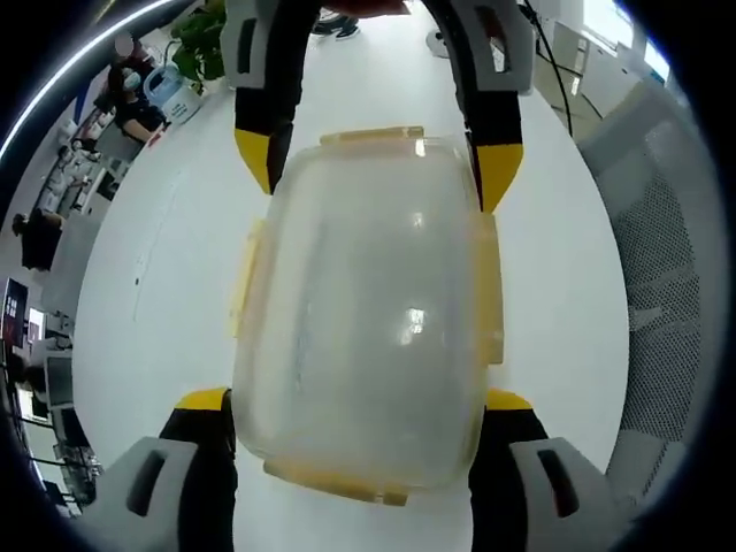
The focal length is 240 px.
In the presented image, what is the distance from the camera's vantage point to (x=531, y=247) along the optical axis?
0.151 metres

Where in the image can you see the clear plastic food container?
(368, 311)

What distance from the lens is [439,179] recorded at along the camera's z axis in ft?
0.472

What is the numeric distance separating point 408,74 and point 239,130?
1.013 feet

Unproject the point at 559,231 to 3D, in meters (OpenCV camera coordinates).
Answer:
(0.161, -0.038, 0.148)

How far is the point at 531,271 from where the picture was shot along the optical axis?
14.5cm

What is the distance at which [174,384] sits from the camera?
18.1 centimetres

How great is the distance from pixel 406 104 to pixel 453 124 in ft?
0.222

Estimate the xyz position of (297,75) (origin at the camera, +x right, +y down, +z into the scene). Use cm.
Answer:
(-3.1, -9.7, 8.3)

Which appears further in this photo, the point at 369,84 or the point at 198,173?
the point at 198,173

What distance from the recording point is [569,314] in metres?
0.128

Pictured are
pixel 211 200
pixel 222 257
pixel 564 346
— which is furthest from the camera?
pixel 211 200

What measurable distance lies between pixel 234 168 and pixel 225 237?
0.111 meters

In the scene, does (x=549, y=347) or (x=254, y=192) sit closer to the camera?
(x=549, y=347)

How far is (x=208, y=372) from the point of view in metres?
0.176

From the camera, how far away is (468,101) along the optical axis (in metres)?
0.068

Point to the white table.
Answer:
[150, 288]

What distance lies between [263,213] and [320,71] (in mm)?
328

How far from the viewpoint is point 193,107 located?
42.3 centimetres
